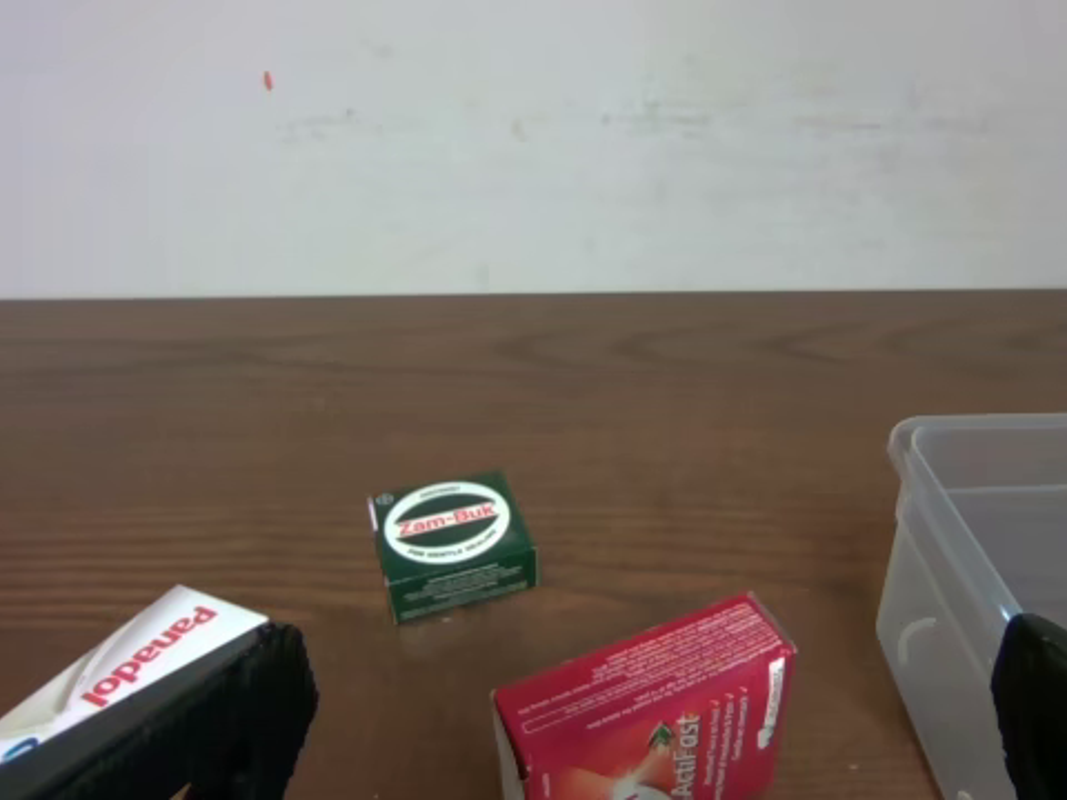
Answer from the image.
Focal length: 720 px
**Check this for me: is the green box at (456, 547) wider than 2.9 cm?**
yes

**The green box at (456, 547) is the target. Does the red box at (647, 723) need to go farther from the camera or closer to it to reach it? Answer with one word.**
farther

**Given that the red box at (647, 723) won't move, must the green box at (456, 547) go left or right to reach it?**
right

**Ignoring horizontal offset, is the red box at (647, 723) down or up from the green box at (456, 547) in the frame?**
down

